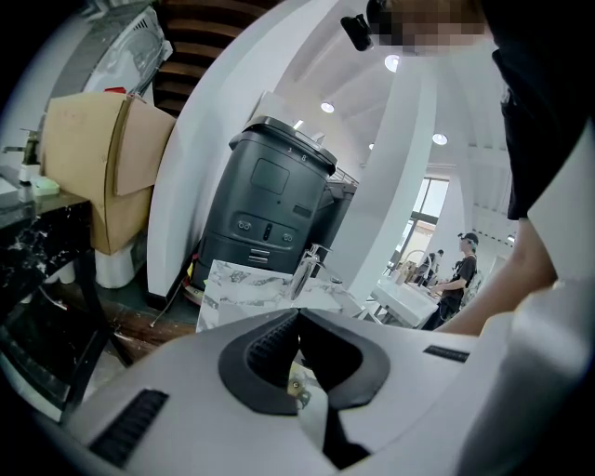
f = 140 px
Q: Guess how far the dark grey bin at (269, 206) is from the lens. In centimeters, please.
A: 63.6 centimeters
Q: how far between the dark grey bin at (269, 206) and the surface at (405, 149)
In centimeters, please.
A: 67.9 centimeters
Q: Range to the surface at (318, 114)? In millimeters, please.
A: 3952 millimeters
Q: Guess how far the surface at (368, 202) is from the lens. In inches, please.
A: 23.9 inches
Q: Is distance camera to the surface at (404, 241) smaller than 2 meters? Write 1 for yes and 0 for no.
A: 0
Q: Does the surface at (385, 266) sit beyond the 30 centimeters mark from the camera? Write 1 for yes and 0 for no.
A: 1
